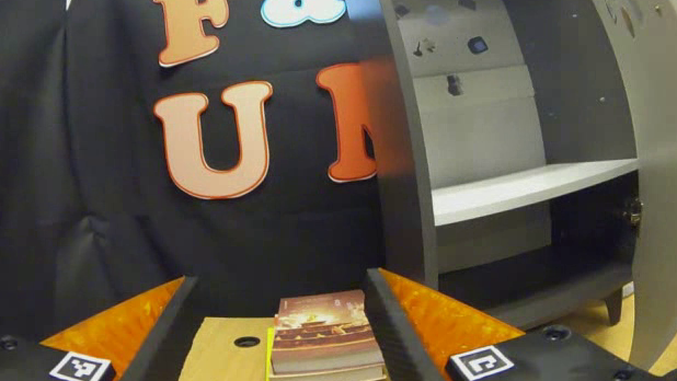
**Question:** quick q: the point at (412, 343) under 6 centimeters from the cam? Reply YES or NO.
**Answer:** NO

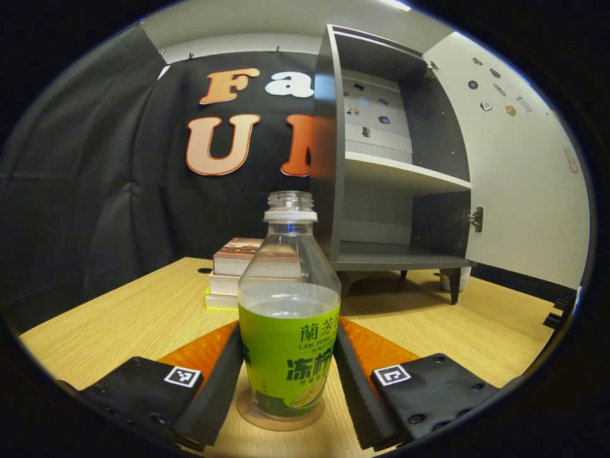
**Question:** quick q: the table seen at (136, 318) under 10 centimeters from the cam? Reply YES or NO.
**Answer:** NO

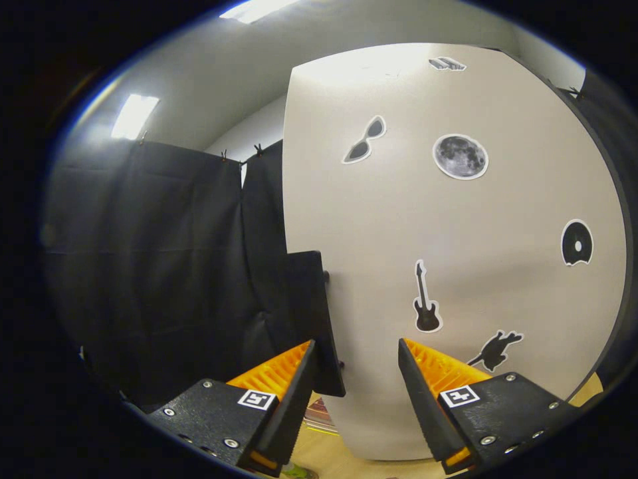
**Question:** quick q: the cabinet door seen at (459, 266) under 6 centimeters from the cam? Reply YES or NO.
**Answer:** NO

